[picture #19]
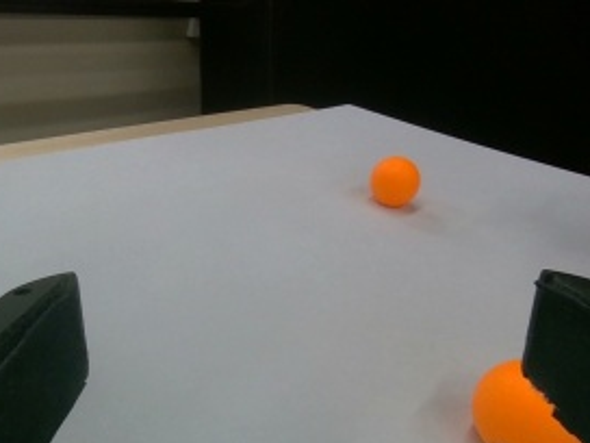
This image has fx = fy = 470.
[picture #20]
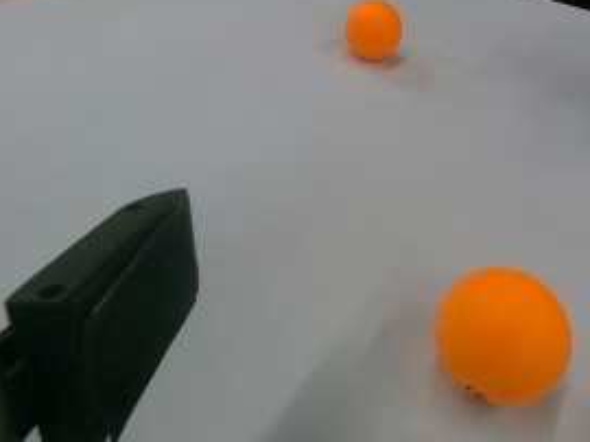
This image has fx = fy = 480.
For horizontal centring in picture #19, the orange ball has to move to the left.
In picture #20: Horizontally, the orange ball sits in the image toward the right.
